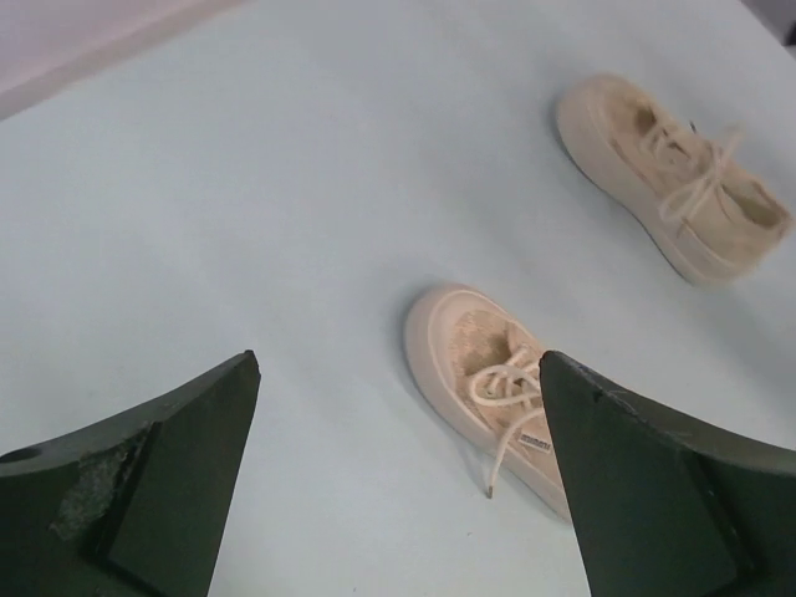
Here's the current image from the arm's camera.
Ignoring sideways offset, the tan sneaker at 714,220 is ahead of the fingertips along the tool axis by 25.3 centimetres.
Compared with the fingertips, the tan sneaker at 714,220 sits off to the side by 28.7 centimetres to the right.
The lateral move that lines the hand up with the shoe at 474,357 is 6.1 centimetres to the right.
